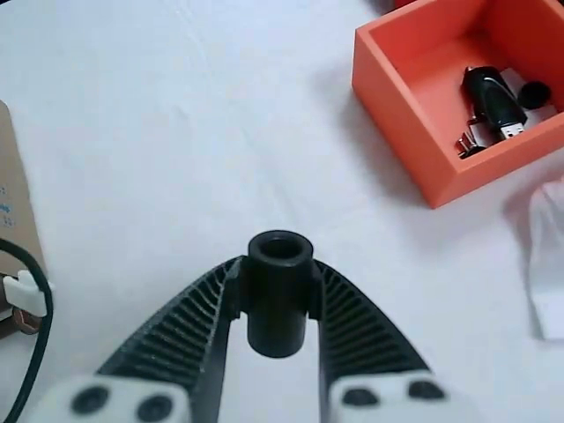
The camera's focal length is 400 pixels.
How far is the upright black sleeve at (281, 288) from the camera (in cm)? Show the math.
Real size ~ 4.3 cm
Edges: (281, 230), (281, 357)
Apparent size = 357 - 230 = 127 px
Depth = focal length * real size / apparent size = 400 * 4.3 / 127 = 13.5 cm
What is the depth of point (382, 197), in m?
0.239
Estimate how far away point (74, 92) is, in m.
0.296
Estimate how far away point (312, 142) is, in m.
0.258
